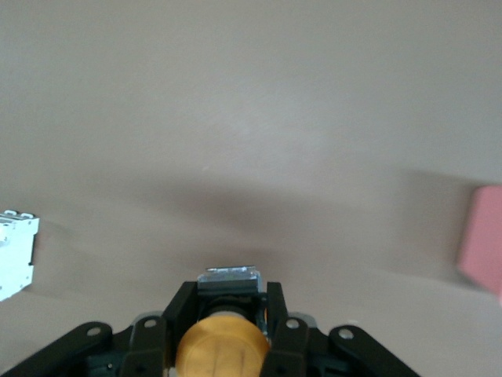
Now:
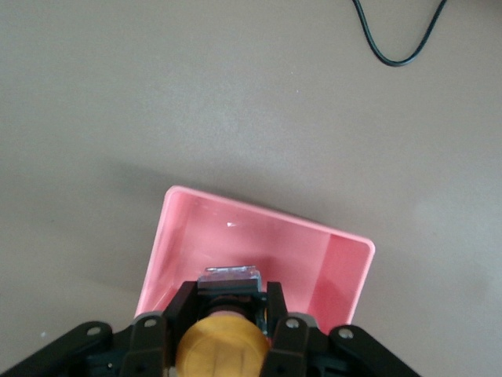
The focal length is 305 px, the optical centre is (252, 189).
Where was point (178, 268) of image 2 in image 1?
[466, 253]
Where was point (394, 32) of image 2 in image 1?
out of view
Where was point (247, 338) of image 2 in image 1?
moved
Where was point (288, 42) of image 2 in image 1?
out of view
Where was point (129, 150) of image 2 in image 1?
[422, 159]
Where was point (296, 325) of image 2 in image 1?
on the gripper
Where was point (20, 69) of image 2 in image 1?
[330, 103]
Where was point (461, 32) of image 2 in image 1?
out of view
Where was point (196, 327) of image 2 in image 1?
moved
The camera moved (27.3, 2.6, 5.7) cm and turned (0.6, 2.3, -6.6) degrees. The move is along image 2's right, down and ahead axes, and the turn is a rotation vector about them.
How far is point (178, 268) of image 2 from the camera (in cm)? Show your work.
In image 1: (466, 253)
Lens distortion: small
Corrected for the turn = (466, 253) rotated by (-0.6, -2.3, 6.6) degrees = (440, 278)
Disparity in x = 440 - 178 = 262 px
Pixels from centre = 440 - 252 = 188 px
Depth = (focal length × move right - pixels from centre × move ahead) / disparity = (305 × 27.3 - 188 × 5.7) / 262 = (8326.5 - 1071.6) / 262 = 7254.9 / 262 = 27.7 cm
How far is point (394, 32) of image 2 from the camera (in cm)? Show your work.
In image 1: out of view, so can't triangulate
Depth by eye ≈ 26.1 cm
